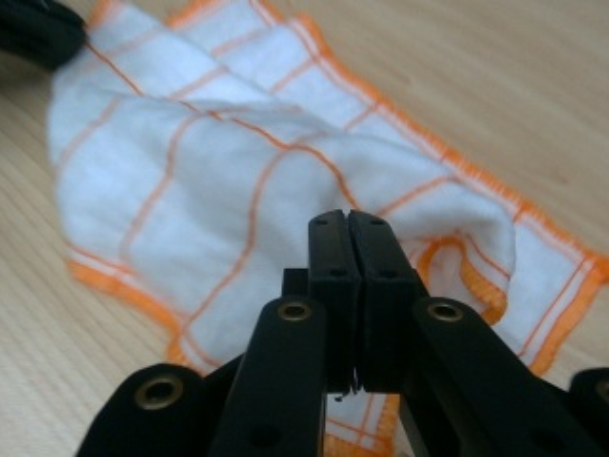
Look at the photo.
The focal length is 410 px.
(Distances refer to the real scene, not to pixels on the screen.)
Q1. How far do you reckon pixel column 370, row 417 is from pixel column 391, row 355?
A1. 78 millimeters

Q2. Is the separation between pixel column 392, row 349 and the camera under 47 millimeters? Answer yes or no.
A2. no

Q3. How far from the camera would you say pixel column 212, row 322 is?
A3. 162 millimeters

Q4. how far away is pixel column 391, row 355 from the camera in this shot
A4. 80 millimeters

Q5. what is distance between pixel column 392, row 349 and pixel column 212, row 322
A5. 99 millimeters

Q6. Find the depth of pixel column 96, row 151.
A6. 179 millimeters

